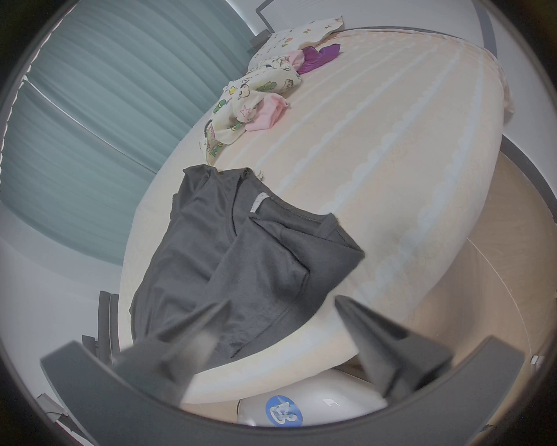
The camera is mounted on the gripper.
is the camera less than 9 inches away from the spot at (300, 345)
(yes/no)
yes
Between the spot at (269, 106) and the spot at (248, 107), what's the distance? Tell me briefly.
1.8 inches or so.
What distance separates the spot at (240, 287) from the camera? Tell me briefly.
It's about 5.9 inches away.
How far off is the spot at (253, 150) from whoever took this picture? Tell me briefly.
The camera is 10.6 inches from the spot at (253, 150).
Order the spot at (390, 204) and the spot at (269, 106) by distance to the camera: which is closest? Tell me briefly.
The spot at (390, 204), by the look of it.
